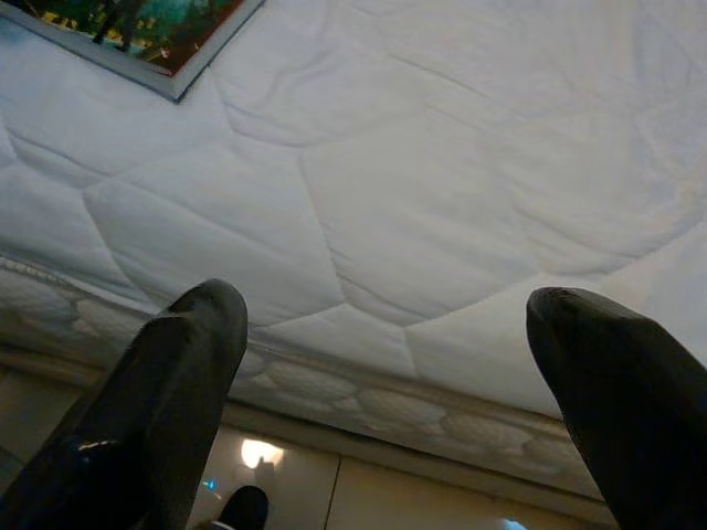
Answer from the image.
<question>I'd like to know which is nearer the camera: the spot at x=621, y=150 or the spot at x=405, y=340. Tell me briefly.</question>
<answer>Closer: the spot at x=405, y=340</answer>
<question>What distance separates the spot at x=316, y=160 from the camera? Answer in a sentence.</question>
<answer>I'd estimate 23.4 centimetres.</answer>
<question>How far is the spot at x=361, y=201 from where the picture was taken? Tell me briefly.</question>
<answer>Maybe 23.2 centimetres.</answer>
